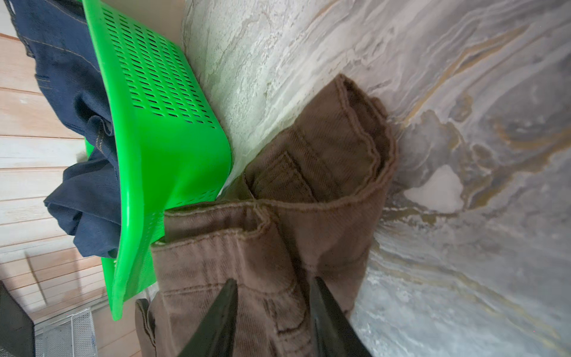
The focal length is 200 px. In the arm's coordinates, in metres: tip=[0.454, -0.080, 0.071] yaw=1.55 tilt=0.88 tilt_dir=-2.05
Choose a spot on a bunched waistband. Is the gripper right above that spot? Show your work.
Bunched waistband: pixel (308, 185)
Spot straight below the gripper: (278, 283)
Offset right in the picture ≈ -0.009 m (as if seen from straight overhead; perspective puts the point's pixel right of the landing spot)
Offset up in the picture ≈ 0.041 m
Picture right, in the arm's axes = (cos(yaw), sin(yaw)) = (cos(1.55), sin(1.55)) = (0.021, 1.000)
Picture up, in the arm's axes = (-sin(yaw), cos(yaw)) = (-1.000, 0.021)
Move = offset right · picture right + offset up · picture up = -0.009 · (0.021, 1.000) + 0.041 · (-1.000, 0.021) = (-0.041, -0.008) m
Goal = tip + move = (0.454, -0.080) + (-0.041, -0.008) = (0.413, -0.088) m
Distance to move = √((-0.041)² + (-0.008)²) = 0.042 m
Lined up (within 0.02 m)? 0.042 ≥ 0.02, so no
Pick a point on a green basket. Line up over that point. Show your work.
Green basket: pixel (161, 123)
Spot straight below the gripper: (278, 283)
Offset right in the picture ≈ -0.096 m
Offset up in the picture ≈ 0.079 m
Picture right, in the arm's axes = (cos(yaw), sin(yaw)) = (cos(1.55), sin(1.55)) = (0.021, 1.000)
Picture up, in the arm's axes = (-sin(yaw), cos(yaw)) = (-1.000, 0.021)
Move = offset right · picture right + offset up · picture up = -0.096 · (0.021, 1.000) + 0.079 · (-1.000, 0.021) = (-0.081, -0.094) m
Goal = tip + move = (0.454, -0.080) + (-0.081, -0.094) = (0.373, -0.174) m
Distance to move = √((-0.081)² + (-0.094)²) = 0.124 m
Lined up to begin with (within 0.02 m)? 0.124 ≥ 0.02, so no
